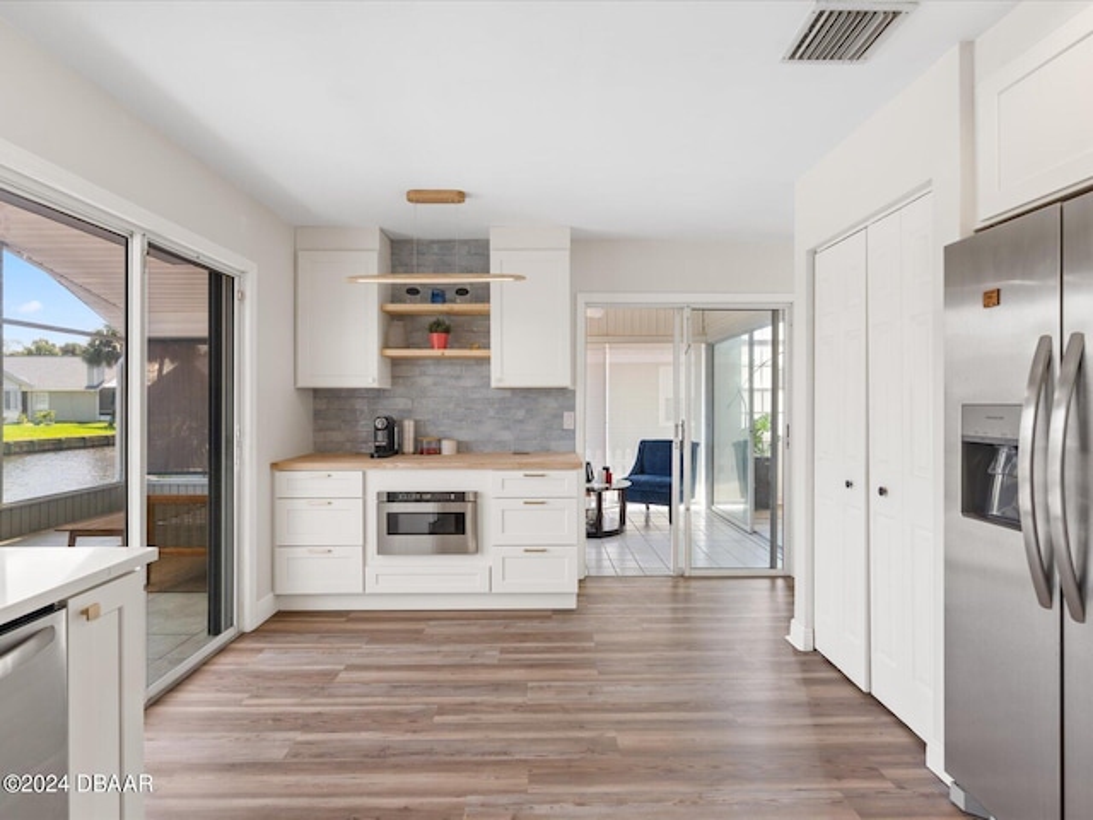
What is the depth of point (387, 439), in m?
4.41
